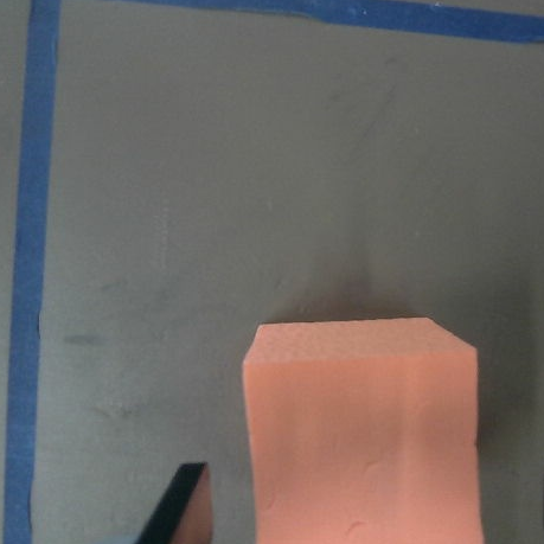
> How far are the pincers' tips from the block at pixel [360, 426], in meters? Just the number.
0.033
